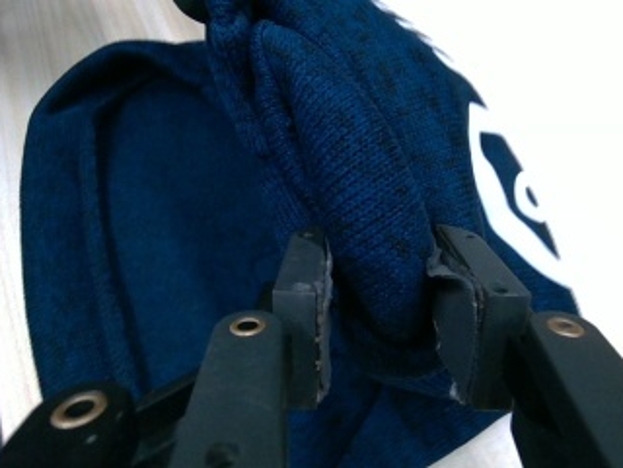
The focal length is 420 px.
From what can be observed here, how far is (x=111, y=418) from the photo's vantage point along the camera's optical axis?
58 mm

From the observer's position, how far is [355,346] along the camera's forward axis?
0.106 meters

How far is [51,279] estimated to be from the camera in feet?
0.600

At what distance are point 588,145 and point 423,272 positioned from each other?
157mm

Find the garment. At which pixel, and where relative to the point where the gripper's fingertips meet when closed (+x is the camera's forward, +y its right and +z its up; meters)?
[343, 147], offset (-0.020, -0.011, 0.025)

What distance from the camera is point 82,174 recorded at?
206 millimetres

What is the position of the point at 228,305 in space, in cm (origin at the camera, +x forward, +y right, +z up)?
(17.6, -3.3, -2.9)

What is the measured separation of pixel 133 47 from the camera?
0.218 metres

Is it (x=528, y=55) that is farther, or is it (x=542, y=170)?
(x=528, y=55)

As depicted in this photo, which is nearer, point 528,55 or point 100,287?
point 100,287

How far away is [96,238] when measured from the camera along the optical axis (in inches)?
7.55

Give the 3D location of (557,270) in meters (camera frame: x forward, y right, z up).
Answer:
(0.154, 0.094, -0.014)

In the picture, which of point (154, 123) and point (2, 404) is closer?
point (2, 404)

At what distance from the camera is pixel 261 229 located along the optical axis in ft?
0.620

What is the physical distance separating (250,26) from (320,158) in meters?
0.051

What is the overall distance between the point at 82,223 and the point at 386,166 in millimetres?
158

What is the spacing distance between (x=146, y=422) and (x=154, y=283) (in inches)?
4.93

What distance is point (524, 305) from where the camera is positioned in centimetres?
7.1
